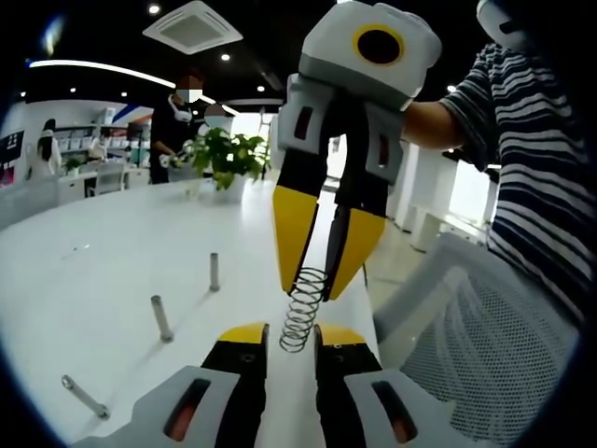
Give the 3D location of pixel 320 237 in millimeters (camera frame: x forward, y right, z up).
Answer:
(571, 76, -16)

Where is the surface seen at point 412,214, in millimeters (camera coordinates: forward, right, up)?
(3917, 2699, 408)

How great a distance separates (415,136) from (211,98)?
18.853 ft

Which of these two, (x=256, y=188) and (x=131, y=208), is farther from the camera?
(x=256, y=188)

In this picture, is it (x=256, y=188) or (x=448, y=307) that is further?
(x=256, y=188)

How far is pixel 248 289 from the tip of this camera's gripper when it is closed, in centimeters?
18.8

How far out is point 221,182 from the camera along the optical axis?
29.38 inches

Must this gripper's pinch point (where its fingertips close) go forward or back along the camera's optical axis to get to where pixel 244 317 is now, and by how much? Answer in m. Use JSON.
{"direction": "forward", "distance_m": 0.112}

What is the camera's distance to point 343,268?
91mm

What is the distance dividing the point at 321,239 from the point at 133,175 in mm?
3192

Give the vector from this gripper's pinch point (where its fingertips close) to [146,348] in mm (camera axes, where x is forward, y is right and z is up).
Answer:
(22, -158, -64)

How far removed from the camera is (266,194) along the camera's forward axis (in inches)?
46.15

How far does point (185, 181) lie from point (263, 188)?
58.9 centimetres

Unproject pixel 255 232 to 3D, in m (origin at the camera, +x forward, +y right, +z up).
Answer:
(0.527, -0.105, -0.002)

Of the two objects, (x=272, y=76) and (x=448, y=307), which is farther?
(x=272, y=76)

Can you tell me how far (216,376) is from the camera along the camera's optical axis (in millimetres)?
51

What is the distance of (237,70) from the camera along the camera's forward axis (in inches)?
114.51

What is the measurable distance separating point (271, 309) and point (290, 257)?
0.193 m

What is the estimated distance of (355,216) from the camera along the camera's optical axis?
9.3cm

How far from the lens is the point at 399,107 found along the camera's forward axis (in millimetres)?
103

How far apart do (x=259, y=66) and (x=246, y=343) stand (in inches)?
163.53

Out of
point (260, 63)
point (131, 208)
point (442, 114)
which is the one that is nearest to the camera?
point (442, 114)

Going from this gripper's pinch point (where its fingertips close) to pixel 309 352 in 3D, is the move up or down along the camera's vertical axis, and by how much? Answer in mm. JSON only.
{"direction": "down", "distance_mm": 75}

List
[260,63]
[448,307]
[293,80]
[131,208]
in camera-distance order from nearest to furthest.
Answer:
1. [293,80]
2. [448,307]
3. [131,208]
4. [260,63]

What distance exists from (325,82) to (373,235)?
10.1 centimetres

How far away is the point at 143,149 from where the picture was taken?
297.8cm

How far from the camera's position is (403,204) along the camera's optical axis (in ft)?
14.076
